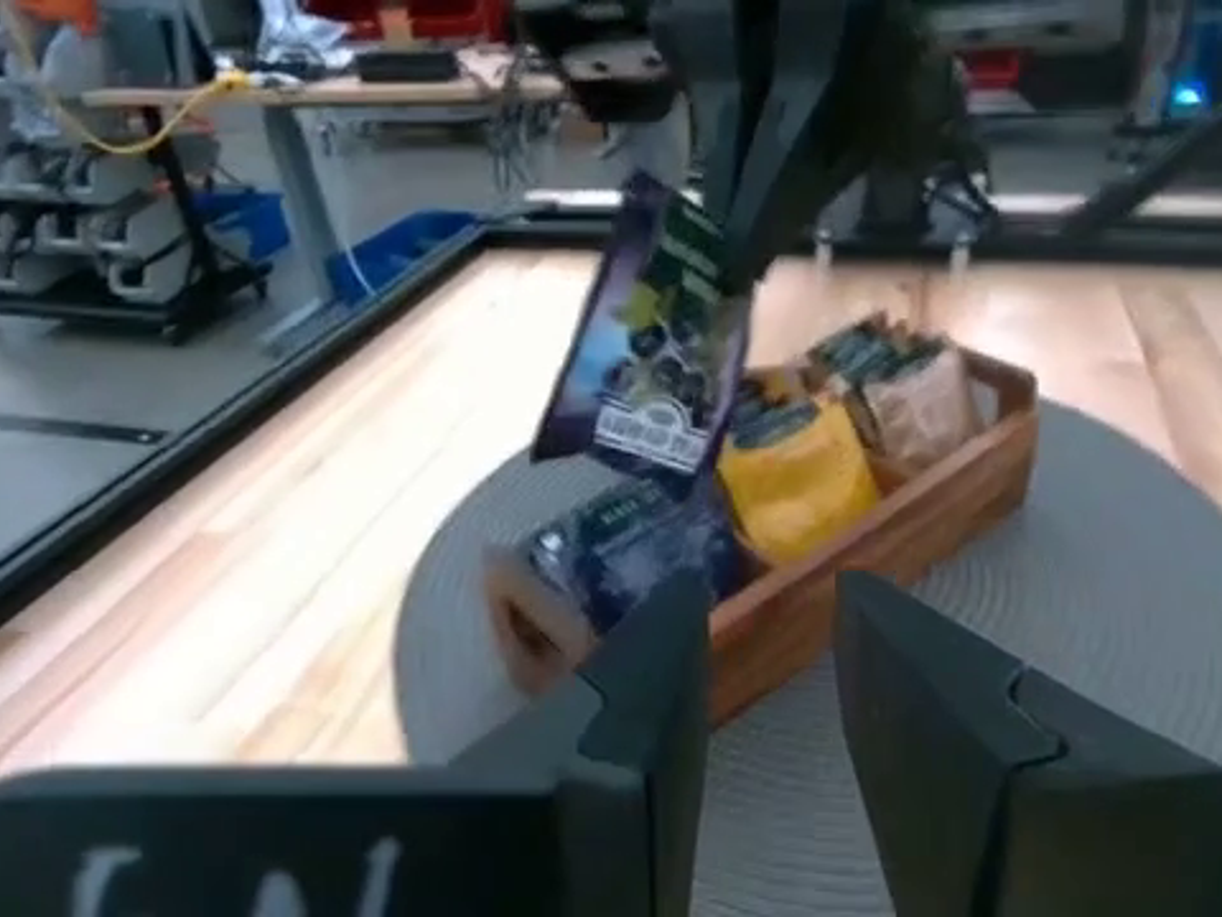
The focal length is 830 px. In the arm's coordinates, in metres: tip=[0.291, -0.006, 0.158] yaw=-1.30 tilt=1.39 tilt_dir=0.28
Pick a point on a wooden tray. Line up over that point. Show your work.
Wooden tray: at (897, 523)
Where the gripper would land: below the picture
Gap right in the picture ≈ 0.061 m
Gap up in the picture ≈ 0.180 m
Picture right, in the arm's axes = (cos(yaw), sin(yaw)) = (cos(-1.30), sin(-1.30)) = (0.267, -0.964)
Picture up, in the arm's axes = (-sin(yaw), cos(yaw)) = (0.964, 0.267)
Move = gap right · picture right + gap up · picture up = 0.061 · (0.267, -0.964) + 0.180 · (0.964, 0.267) = (0.190, -0.011) m
Target = tip + move = (0.291, -0.006) + (0.190, -0.011) = (0.481, -0.017) m
Length of the move = √(0.190² + (-0.011)²) = 0.190 m
Lined up before moving (within 0.02 m)? 0.190 ≥ 0.02, so no
